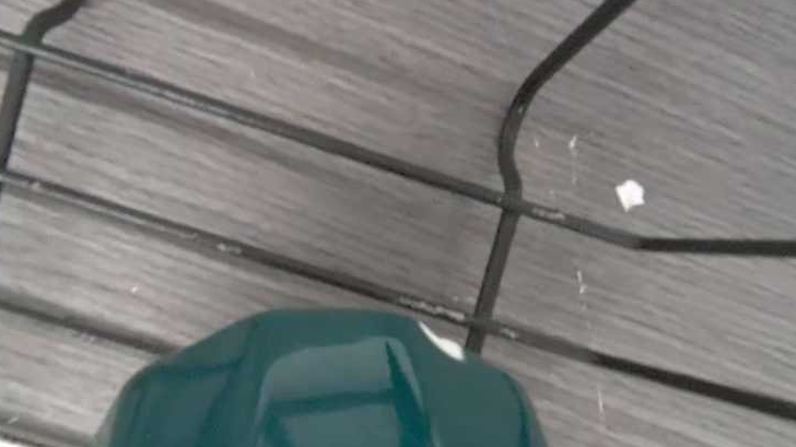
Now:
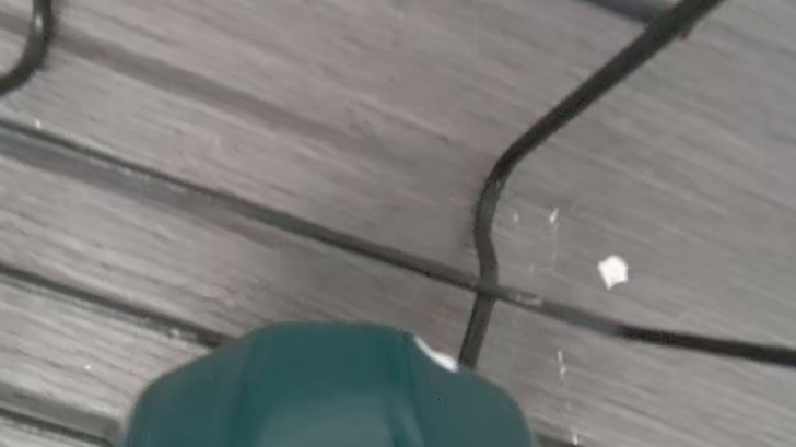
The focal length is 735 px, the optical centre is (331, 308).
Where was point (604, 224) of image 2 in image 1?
[621, 150]
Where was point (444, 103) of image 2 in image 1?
[467, 34]
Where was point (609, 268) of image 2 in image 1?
[626, 191]
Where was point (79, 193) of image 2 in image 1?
[123, 124]
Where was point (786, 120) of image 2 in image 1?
out of view
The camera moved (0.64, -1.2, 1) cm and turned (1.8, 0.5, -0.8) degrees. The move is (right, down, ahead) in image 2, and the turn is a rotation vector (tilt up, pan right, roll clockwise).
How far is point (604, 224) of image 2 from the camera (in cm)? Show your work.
In image 1: (621, 150)
Lens distortion: small, but non-square pixels can throw off triangulation
Depth ~ 18.3 cm
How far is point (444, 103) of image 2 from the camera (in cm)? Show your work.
In image 1: (467, 34)
Lens distortion: small, but non-square pixels can throw off triangulation
Depth ~ 17.7 cm
